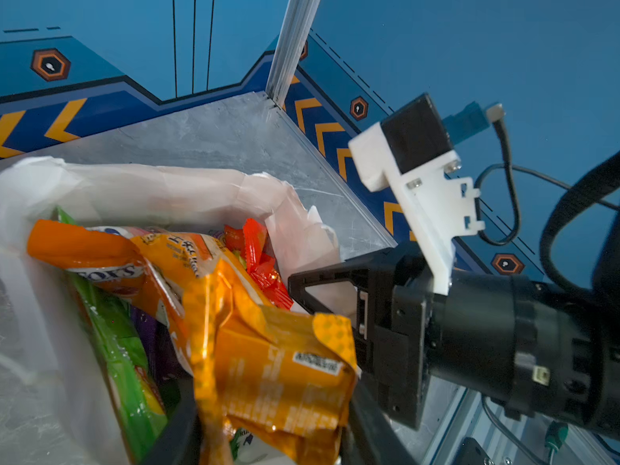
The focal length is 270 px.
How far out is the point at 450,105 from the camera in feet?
1.567

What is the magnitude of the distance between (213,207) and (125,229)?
0.065 meters

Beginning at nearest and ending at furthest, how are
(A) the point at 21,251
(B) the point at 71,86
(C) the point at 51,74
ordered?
1. (A) the point at 21,251
2. (C) the point at 51,74
3. (B) the point at 71,86

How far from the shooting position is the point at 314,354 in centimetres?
7.4

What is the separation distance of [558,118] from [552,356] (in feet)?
1.357

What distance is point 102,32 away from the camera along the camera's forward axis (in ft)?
1.133

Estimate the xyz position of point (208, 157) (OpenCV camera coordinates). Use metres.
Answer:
(-0.201, -0.137, 0.498)

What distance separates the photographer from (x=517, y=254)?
51.2 centimetres

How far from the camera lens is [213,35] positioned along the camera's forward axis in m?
0.476

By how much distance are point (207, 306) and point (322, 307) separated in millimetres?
139

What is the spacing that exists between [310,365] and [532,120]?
0.506m

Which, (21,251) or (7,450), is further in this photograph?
(7,450)

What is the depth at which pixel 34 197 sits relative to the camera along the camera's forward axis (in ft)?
0.449

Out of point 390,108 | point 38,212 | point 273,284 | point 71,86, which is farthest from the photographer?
point 390,108

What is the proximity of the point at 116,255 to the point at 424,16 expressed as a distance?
0.539 meters

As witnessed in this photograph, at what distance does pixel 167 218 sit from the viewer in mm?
207

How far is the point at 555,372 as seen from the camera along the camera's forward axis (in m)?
0.125

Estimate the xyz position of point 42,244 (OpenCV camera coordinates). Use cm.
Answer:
(-14.7, 0.6, 12.8)

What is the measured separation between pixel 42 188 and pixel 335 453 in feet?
0.647

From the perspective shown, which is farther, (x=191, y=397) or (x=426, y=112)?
(x=426, y=112)

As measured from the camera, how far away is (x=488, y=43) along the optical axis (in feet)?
1.365

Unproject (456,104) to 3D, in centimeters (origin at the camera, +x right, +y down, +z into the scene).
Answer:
(23.7, -19.8, 47.3)

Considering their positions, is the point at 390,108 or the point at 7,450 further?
the point at 390,108
